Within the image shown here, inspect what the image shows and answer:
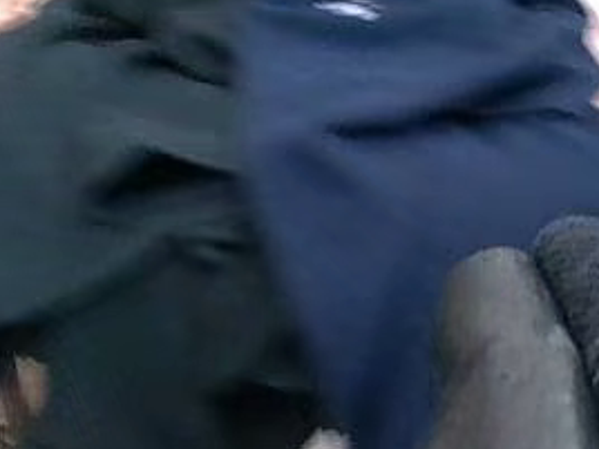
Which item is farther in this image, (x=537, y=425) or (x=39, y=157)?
(x=39, y=157)

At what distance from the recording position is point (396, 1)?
0.43 meters

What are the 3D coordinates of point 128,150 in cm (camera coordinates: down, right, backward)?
(-2.7, -6.0, -33.5)

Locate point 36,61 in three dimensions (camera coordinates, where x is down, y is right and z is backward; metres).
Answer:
(-0.077, -0.122, -0.447)

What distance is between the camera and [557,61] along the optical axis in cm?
37.2

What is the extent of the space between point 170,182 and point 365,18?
134 mm

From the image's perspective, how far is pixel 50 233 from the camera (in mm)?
340

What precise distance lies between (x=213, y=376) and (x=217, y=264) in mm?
39

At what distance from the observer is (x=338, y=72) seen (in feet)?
1.21

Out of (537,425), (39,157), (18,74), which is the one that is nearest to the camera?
(537,425)

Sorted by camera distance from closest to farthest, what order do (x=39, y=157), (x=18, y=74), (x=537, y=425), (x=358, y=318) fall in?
(x=537, y=425) < (x=358, y=318) < (x=39, y=157) < (x=18, y=74)

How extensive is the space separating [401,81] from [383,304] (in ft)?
0.36

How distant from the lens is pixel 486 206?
0.30 m

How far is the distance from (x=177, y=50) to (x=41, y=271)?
139 millimetres

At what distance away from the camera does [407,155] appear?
0.32 meters

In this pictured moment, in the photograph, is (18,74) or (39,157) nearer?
(39,157)

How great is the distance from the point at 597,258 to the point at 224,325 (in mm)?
237

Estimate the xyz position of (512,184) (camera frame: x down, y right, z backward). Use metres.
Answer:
(-0.014, 0.075, -0.309)

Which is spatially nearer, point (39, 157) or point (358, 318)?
point (358, 318)

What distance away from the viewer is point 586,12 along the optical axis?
1.401 feet

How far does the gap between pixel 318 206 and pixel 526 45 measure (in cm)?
13.7

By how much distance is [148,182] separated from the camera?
1.109 ft

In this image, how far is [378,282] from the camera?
28.6 centimetres
